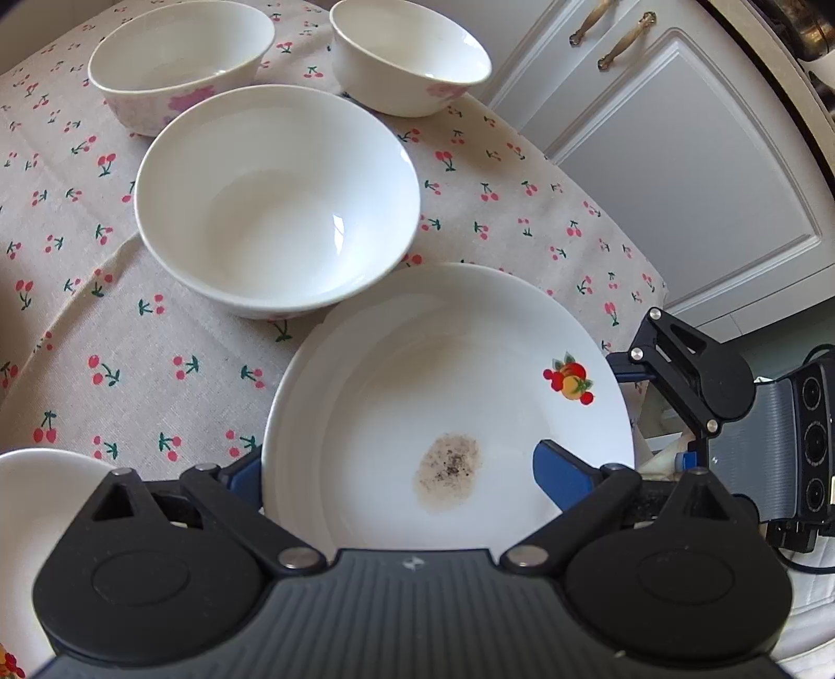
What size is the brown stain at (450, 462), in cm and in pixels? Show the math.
Physical size ~ 3.8 cm
Edge pixels: (433, 511), (460, 434)
Apparent size = sqrt((460 - 433)**2 + (511 - 434)**2) = 82 px
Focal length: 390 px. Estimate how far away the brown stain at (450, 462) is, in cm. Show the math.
Depth = focal length * physical size / apparent size = 390 * 3.8 / 82 = 18.1 cm
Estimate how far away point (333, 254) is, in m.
0.179
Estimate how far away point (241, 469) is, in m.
0.103
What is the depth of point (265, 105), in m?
0.139
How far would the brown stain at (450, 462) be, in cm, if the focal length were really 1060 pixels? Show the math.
Depth = focal length * physical size / apparent size = 1060 * 3.8 / 82 = 49.1 cm
